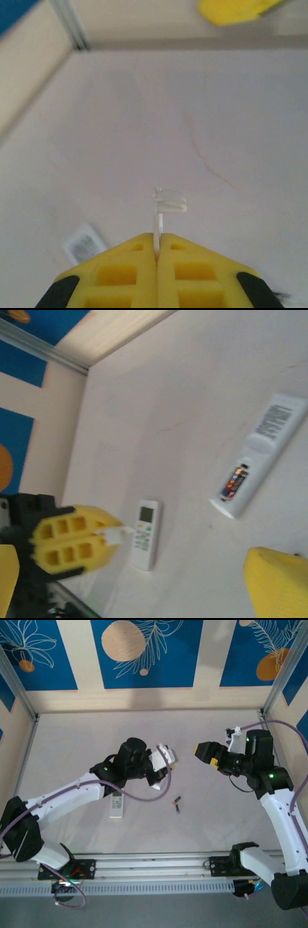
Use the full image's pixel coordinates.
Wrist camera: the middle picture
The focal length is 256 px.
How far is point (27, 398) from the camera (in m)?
0.825
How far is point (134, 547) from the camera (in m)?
0.494
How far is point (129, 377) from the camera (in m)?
0.677
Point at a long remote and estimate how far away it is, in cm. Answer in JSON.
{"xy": [260, 453], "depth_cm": 34.1}
